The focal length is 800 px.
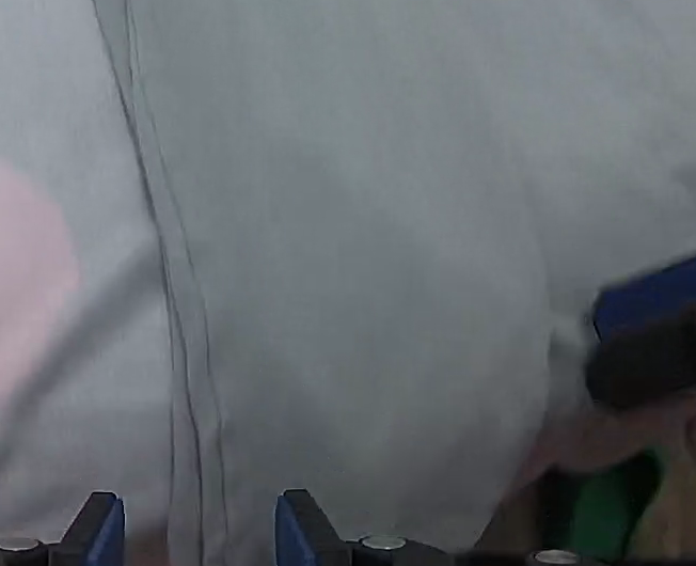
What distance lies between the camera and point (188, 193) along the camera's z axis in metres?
0.195

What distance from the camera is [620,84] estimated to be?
0.909 feet

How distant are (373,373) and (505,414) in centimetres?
4.2

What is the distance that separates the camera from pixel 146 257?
0.607 feet

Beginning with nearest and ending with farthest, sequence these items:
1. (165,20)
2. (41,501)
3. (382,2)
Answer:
(41,501) → (165,20) → (382,2)

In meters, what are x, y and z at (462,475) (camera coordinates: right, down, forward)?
(0.031, 0.050, 0.207)

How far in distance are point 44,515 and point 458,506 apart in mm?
107

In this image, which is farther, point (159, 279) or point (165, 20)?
point (165, 20)

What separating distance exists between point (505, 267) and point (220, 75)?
0.095 m

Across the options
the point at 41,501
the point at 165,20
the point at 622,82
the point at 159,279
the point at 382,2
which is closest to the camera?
the point at 41,501

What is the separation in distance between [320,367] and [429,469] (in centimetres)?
4.0

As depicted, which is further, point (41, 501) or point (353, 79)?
point (353, 79)

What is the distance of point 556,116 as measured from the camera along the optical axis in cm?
25.5

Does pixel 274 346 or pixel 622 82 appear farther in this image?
pixel 622 82

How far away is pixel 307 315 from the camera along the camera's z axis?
195mm

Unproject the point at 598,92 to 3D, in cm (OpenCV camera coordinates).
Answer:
(9.0, -6.7, 26.9)

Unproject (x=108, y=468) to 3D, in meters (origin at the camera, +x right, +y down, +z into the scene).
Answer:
(-0.053, 0.041, 0.169)

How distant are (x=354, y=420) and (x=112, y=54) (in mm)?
115

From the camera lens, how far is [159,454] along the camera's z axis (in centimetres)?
17.5

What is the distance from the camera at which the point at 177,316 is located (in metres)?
0.182

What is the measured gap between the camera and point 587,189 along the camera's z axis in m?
0.248

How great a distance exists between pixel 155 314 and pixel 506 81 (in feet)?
0.459

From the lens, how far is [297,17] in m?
0.229
